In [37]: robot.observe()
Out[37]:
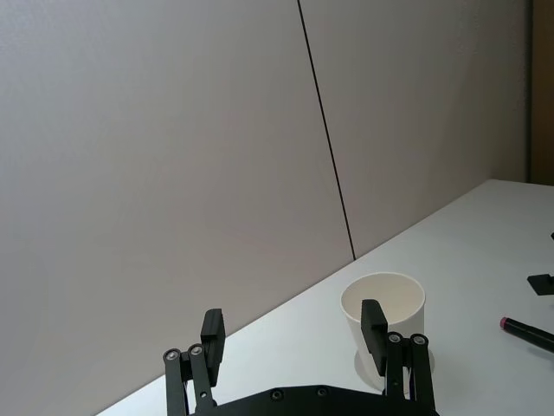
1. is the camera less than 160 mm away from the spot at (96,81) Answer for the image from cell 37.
no
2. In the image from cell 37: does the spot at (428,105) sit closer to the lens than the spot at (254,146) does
no
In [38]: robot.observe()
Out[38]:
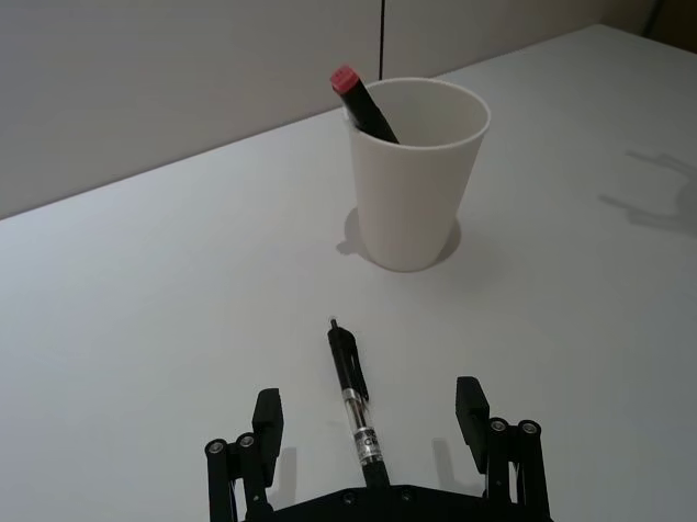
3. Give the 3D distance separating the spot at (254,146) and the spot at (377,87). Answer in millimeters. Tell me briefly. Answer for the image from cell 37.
Around 252 mm.
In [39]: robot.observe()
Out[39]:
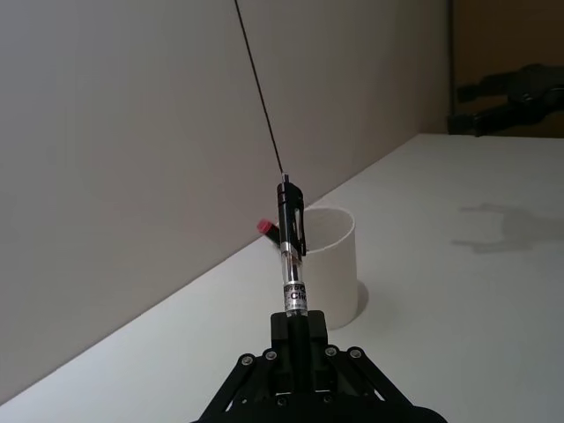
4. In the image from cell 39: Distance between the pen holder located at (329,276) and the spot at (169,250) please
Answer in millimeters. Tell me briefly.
Around 265 mm.
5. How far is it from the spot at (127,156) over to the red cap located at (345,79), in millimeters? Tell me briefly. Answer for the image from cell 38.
My estimate is 272 mm.
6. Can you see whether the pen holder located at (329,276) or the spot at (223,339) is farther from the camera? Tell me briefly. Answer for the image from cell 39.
Farther: the spot at (223,339)
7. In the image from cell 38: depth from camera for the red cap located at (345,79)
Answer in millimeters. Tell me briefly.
Somewhere near 216 mm.
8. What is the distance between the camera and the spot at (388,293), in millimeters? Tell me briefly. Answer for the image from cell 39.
That's 405 mm.
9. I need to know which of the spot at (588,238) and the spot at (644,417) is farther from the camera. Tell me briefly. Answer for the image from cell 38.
Farther: the spot at (588,238)
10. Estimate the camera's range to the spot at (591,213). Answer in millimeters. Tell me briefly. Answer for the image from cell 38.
Estimated at 376 mm.
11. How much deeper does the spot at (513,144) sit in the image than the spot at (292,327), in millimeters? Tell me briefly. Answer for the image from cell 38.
Roughly 157 mm.
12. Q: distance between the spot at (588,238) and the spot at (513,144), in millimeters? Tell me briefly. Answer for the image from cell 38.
Best guess: 138 mm.
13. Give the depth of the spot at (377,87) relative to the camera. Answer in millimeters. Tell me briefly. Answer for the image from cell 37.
It's about 588 mm away.
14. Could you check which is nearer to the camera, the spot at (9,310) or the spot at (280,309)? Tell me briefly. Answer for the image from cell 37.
The spot at (9,310) is nearer.
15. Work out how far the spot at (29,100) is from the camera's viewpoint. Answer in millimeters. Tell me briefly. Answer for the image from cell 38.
Roughly 331 mm.
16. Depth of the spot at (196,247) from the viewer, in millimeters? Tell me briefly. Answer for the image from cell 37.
It's roughly 492 mm from the lens.
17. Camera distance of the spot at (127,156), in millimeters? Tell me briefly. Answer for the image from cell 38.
Estimated at 398 mm.
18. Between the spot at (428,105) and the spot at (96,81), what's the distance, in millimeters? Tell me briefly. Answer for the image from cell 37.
They're about 562 mm apart.
